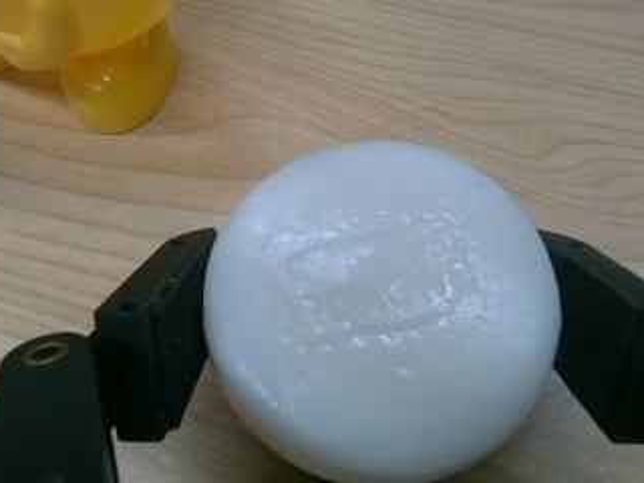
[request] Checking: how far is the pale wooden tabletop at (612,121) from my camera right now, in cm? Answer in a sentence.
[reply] The distance between the camera and the pale wooden tabletop at (612,121) comes out to 13.4 cm.
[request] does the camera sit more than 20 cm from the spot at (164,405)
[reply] No.
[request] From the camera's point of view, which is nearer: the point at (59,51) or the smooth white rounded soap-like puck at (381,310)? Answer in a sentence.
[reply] The point at (59,51) and the smooth white rounded soap-like puck at (381,310) differ in depth, and the closer of them is the smooth white rounded soap-like puck.
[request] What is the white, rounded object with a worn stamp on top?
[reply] Looks like a bar of soap
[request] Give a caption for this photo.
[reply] A black gripper around a white, soap-like puck on a wooden surface.
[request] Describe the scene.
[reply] A smooth, white, rounded object like a bar of soap sits between two black gripper fingers on a pale wood-grain surface. Part of a glossy yellow object shows in the top left corner.
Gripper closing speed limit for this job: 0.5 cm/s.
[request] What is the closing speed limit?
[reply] 0.5 cm/s
